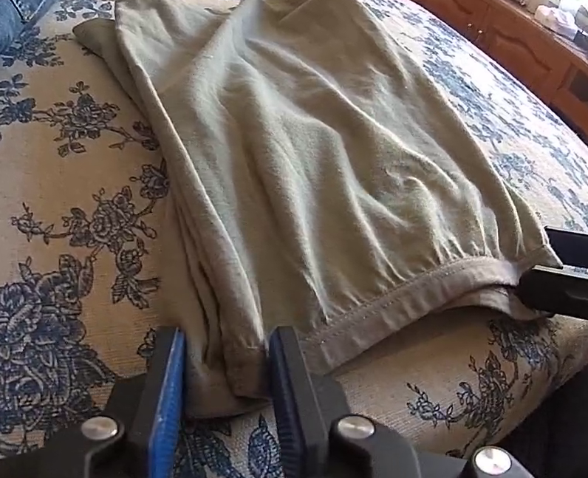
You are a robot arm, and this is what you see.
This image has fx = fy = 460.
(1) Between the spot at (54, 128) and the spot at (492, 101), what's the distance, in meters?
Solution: 0.347 m
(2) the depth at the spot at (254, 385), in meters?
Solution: 0.118 m
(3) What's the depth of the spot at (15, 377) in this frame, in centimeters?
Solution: 10.4 cm
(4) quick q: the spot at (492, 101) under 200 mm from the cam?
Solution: Nope
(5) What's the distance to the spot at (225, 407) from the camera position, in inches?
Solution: 4.6 in
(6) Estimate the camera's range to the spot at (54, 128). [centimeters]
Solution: 17.6 cm
